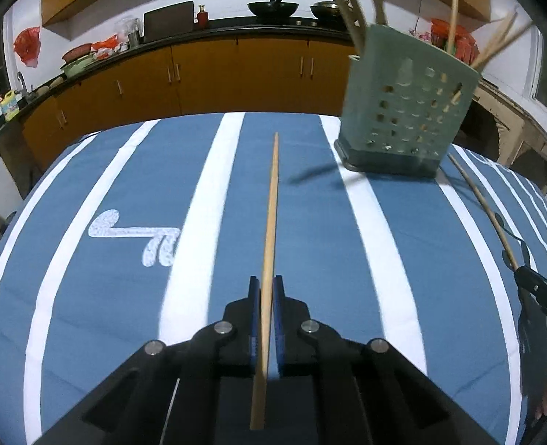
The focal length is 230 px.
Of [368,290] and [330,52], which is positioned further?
[330,52]

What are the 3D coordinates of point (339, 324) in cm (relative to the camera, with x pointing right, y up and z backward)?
(3.9, -5.9, -11.7)

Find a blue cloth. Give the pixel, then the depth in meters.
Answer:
(83, 282), 0.120 meters

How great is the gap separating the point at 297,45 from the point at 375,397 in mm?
1356

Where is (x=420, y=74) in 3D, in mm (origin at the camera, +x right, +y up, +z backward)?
(124, 124, -127)

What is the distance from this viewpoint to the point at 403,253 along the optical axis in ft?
0.493

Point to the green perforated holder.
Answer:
(409, 110)

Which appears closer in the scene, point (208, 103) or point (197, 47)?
point (197, 47)

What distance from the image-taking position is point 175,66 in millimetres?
986

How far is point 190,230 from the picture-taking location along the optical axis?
0.157 meters

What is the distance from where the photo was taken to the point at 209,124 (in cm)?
26.8

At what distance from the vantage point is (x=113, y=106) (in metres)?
1.107

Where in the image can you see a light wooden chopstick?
(272, 217)

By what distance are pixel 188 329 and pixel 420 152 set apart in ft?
0.860

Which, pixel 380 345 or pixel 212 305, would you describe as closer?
pixel 380 345

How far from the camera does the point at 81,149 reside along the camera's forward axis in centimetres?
25.1

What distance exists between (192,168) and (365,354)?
0.208 meters

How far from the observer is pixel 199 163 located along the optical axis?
21.2 centimetres

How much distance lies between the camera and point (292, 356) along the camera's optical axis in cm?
6.4
